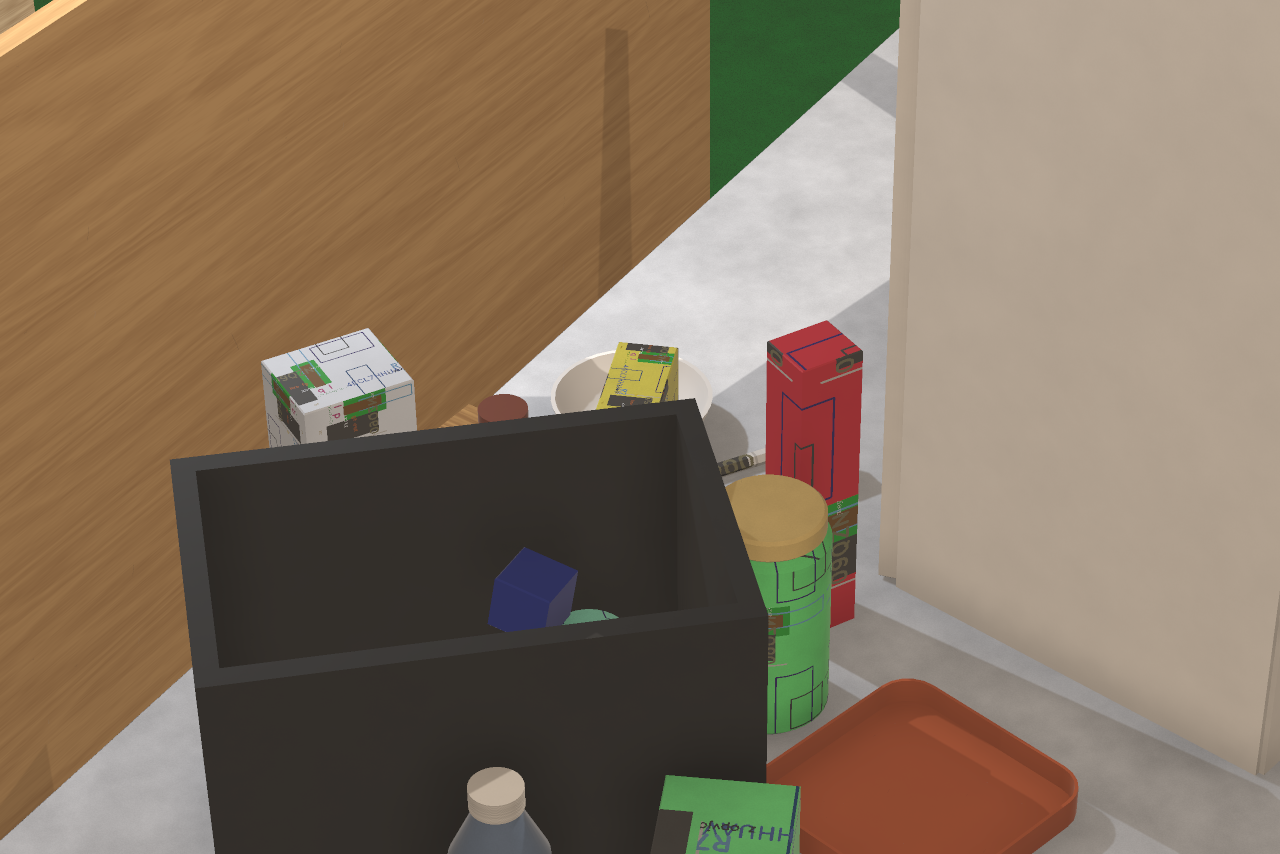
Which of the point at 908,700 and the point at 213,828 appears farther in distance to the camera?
the point at 908,700

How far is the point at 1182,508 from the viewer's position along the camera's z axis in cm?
186.9

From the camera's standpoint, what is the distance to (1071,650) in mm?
1989

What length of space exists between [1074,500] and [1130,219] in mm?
206

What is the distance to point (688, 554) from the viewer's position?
1.872 meters

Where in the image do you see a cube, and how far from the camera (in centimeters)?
(532, 593), 183.3 centimeters

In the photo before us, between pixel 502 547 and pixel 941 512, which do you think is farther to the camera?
pixel 941 512

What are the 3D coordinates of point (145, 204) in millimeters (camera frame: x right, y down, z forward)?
(-357, -161, 2354)

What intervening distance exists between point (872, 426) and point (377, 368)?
17.36 inches

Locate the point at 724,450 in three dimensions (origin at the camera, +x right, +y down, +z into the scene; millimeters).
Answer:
(57, 16, 2196)

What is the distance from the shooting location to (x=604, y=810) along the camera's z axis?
5.801 ft

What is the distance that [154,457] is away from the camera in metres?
2.463

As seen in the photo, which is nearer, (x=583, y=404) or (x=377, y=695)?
(x=377, y=695)

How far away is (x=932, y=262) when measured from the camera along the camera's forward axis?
191.8 cm

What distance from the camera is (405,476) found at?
6.057 feet

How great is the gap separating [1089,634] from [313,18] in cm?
84.0

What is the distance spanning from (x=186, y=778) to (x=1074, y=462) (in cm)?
55.8

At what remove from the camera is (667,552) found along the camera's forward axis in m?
1.913
